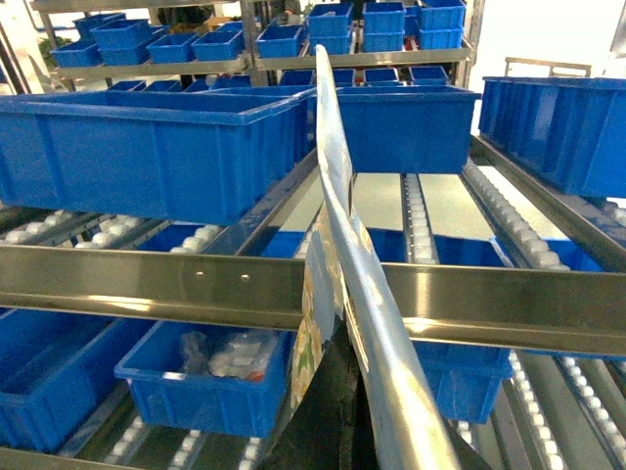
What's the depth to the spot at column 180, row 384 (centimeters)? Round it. The depth is 83 centimeters.
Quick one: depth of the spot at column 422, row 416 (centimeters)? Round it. About 7 centimeters from the camera.
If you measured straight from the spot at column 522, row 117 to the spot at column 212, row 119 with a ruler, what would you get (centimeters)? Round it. About 64 centimeters.
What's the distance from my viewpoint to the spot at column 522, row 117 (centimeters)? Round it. Looks like 81 centimeters.
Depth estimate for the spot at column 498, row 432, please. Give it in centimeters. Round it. Somewhere near 89 centimeters.
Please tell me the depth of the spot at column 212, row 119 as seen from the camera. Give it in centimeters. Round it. Approximately 53 centimeters.
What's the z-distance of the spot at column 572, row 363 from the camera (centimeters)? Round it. Depth: 101 centimeters.
